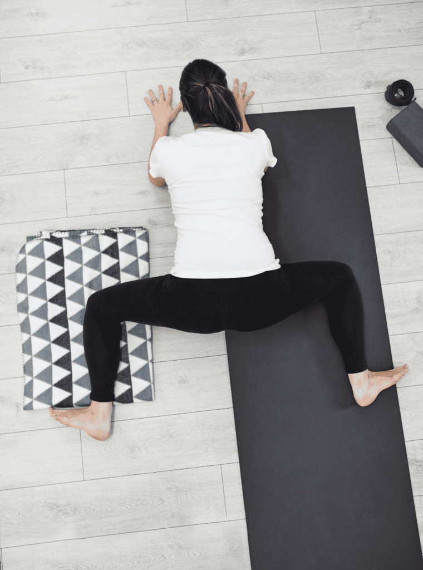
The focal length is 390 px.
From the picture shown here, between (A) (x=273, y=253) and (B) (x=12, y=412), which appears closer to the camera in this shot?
(A) (x=273, y=253)

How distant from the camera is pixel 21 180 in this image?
1624 millimetres

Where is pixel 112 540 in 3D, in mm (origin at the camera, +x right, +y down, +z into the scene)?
(-379, 975, 1489)

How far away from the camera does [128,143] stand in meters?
1.65

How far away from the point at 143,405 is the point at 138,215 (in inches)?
30.4

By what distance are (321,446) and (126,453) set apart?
764 millimetres

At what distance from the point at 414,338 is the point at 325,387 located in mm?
437

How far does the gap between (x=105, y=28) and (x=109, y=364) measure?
1429mm

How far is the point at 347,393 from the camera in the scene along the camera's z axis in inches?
61.0

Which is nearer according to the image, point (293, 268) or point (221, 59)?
point (293, 268)

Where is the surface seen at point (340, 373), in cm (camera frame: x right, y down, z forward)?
(52, 35, 156)

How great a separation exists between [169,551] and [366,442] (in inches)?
34.2

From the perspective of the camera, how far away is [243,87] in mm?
1669

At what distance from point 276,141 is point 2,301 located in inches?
51.4

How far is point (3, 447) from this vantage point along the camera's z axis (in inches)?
59.7

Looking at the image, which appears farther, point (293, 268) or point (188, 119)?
point (188, 119)

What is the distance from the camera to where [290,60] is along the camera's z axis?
5.61ft

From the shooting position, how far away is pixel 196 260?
1.14 meters

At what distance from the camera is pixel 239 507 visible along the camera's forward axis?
1.51m

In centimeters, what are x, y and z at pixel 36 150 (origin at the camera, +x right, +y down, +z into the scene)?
(-73, -56, 164)

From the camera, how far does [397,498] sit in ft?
5.00
